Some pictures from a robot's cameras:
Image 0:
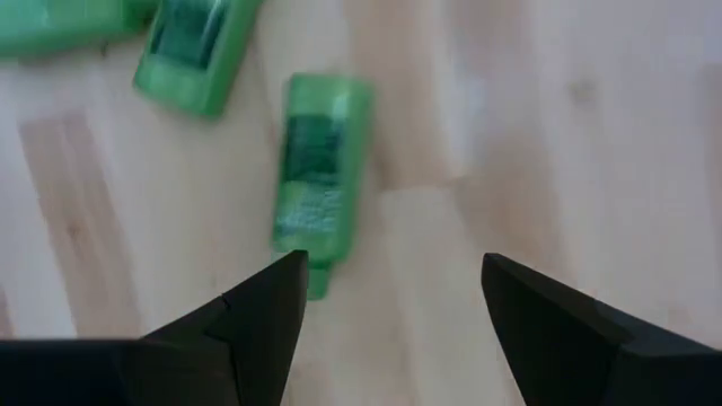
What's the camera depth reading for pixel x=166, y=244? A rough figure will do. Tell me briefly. Looking through the camera, pixel x=166, y=244 is about 19 cm away.
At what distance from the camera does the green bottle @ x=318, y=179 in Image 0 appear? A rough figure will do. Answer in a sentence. Measured from the camera, the green bottle @ x=318, y=179 in Image 0 is 16 cm away.
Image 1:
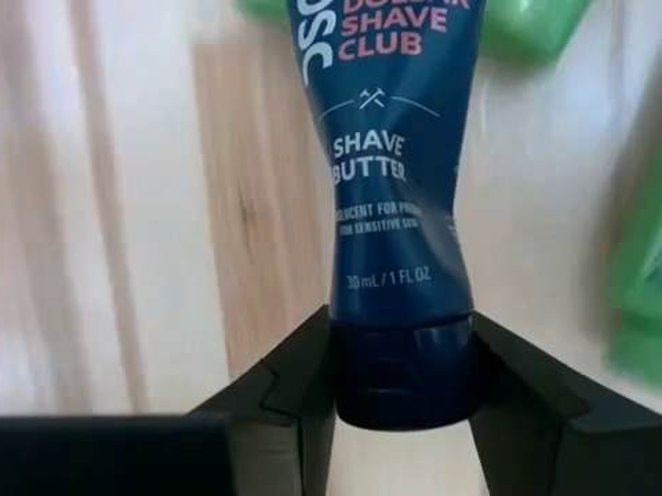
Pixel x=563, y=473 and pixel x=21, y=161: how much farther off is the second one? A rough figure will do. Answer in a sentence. The front-to-back separation from pixel x=563, y=473 back to pixel x=21, y=161 is 12 cm.
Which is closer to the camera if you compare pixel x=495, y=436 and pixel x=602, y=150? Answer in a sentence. When pixel x=495, y=436 and pixel x=602, y=150 are compared by distance to the camera, the closer is pixel x=495, y=436.
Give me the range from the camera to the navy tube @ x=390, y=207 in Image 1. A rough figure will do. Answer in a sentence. Seen from the camera, the navy tube @ x=390, y=207 in Image 1 lies at a depth of 8 cm.
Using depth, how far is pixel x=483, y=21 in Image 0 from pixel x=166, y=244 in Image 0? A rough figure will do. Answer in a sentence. distance from pixel x=483, y=21 in Image 0 to pixel x=166, y=244 in Image 0 is roughly 20 cm
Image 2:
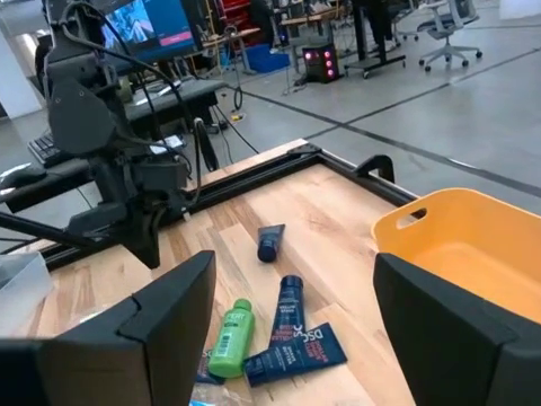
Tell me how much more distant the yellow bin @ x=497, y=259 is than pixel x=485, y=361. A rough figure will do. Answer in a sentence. The extra depth of the yellow bin @ x=497, y=259 over pixel x=485, y=361 is 37 cm.
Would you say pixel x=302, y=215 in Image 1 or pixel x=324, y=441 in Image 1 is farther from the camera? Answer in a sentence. Comparing how far pixel x=302, y=215 in Image 1 and pixel x=324, y=441 in Image 1 are from the camera, the farther is pixel x=302, y=215 in Image 1.
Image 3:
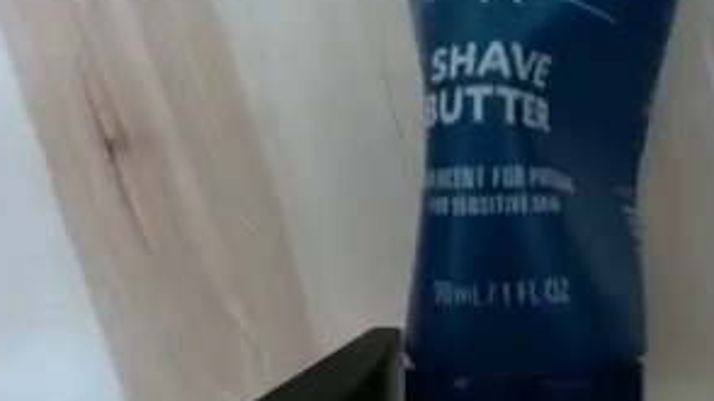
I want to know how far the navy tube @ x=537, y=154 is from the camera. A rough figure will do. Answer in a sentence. The navy tube @ x=537, y=154 appears at a camera distance of 8 cm.
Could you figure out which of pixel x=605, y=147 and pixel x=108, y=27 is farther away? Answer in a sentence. Comparing pixel x=605, y=147 with pixel x=108, y=27, the object at greater depth is pixel x=108, y=27.
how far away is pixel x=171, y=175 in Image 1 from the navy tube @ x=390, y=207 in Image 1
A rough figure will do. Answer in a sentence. Going straight from the navy tube @ x=390, y=207 in Image 1 to pixel x=171, y=175 in Image 1 covers 11 cm.
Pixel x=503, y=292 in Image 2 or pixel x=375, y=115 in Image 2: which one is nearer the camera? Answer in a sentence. Between pixel x=503, y=292 in Image 2 and pixel x=375, y=115 in Image 2, the one closer to the camera is pixel x=503, y=292 in Image 2.
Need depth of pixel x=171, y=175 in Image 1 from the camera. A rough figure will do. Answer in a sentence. The range from the camera to pixel x=171, y=175 in Image 1 is 16 cm.
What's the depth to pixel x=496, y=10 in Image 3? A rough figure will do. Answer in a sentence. The distance from the camera to pixel x=496, y=10 in Image 3 is 8 cm.
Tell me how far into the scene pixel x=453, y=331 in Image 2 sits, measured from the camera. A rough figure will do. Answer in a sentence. Looking through the camera, pixel x=453, y=331 in Image 2 is about 7 cm away.
